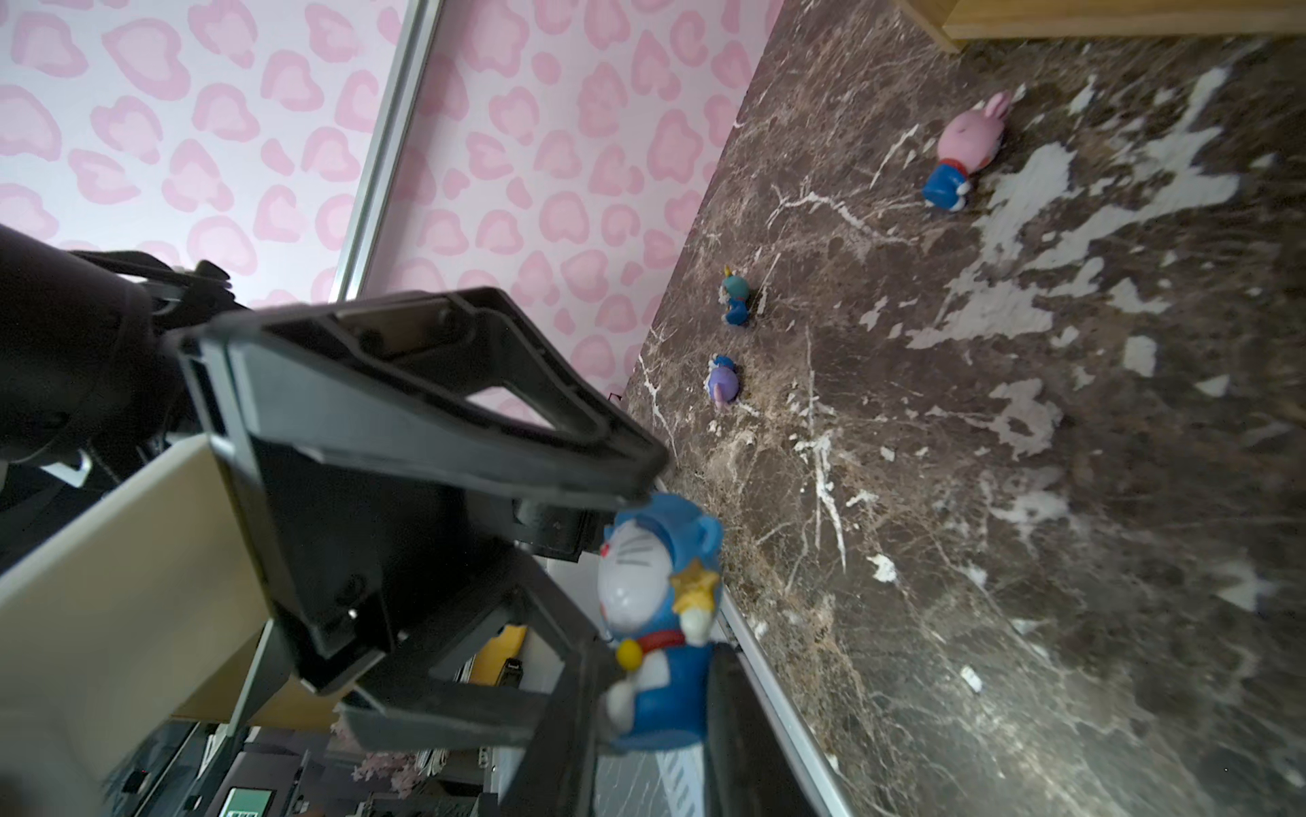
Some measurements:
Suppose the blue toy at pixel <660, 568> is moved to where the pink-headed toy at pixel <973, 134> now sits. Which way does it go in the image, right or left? right
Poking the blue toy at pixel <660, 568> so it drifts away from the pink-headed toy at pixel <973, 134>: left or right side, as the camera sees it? right
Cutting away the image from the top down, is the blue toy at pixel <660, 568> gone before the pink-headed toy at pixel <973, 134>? no
